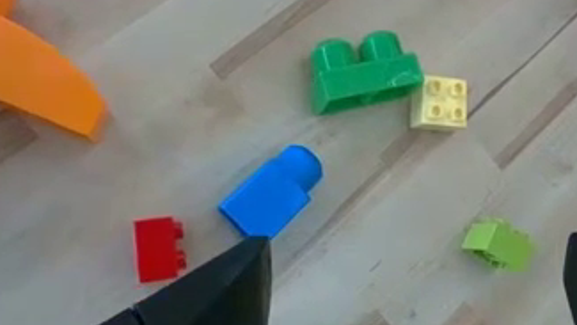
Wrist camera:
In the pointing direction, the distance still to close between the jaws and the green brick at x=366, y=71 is 24.1 cm.
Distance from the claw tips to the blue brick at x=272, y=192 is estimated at 21.4 cm.
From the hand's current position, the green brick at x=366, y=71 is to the left.
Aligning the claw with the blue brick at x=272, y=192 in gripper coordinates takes 6.5 cm left and 7.0 cm down.
